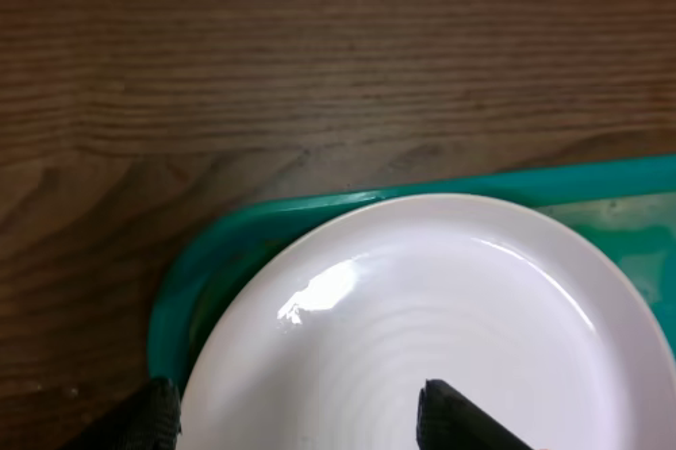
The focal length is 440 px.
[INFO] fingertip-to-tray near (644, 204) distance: 0.183 meters
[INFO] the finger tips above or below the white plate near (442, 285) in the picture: below
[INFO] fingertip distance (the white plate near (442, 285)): 0.098 meters
